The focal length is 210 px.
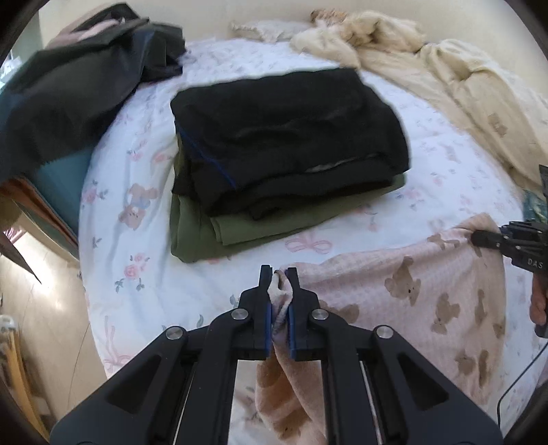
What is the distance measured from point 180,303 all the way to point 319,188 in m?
0.183

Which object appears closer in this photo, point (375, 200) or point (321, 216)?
point (321, 216)

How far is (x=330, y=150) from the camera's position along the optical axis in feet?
0.720

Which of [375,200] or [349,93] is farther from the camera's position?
[375,200]

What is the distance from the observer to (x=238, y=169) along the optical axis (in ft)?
0.643

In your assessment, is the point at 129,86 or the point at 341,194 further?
the point at 129,86

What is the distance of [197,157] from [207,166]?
1.6 cm

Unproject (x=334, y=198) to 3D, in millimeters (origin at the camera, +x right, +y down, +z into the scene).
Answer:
(68, -24, 234)

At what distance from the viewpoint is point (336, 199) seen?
235 mm

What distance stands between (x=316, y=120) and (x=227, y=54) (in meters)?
0.770

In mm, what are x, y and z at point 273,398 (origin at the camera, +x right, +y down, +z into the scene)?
(-1, 122, 105)

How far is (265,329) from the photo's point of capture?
7.1 centimetres

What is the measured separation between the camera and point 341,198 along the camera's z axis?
235mm

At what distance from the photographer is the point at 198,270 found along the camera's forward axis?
20.2 cm

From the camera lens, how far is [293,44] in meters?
0.700

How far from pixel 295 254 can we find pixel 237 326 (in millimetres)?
155

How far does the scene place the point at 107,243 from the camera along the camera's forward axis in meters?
0.195

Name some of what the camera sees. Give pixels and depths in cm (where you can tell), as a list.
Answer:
- pale pink bear-print waffle-knit pants [428,307]
- white floral bedsheet [144,239]: 20.9 cm
